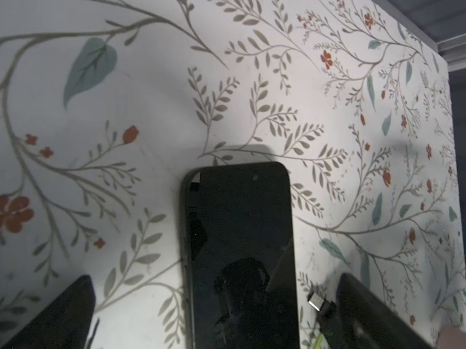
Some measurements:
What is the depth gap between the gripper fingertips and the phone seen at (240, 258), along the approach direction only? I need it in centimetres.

3.3

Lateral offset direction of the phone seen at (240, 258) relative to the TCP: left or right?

right

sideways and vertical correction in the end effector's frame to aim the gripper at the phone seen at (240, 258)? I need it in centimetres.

1.4 right; 2.5 down

